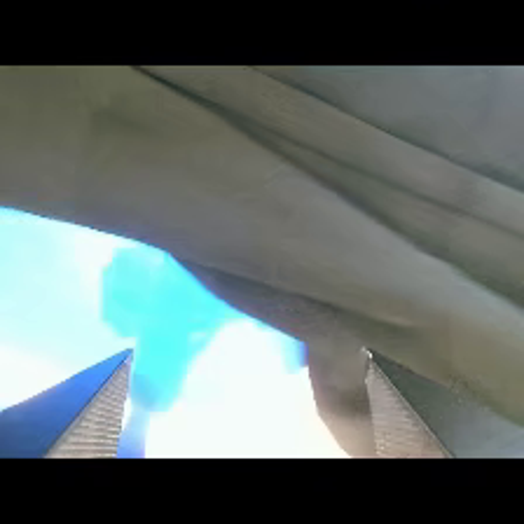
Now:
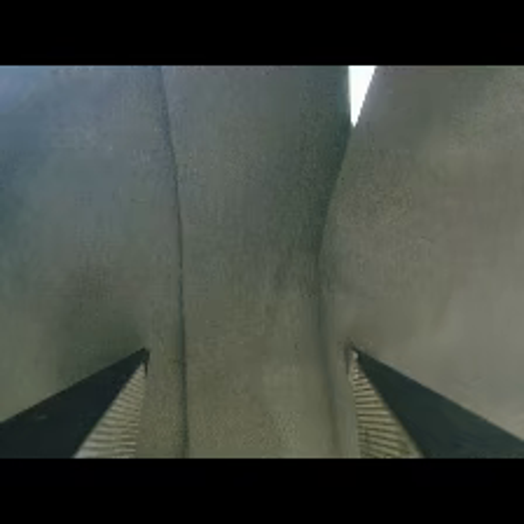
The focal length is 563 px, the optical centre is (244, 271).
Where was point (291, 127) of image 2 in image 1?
out of view
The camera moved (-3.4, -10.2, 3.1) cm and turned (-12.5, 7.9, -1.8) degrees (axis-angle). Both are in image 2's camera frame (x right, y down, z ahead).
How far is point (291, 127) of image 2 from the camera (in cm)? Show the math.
Same point in image 1: out of view, so can't triangulate
Depth by eye ≈ 13.2 cm
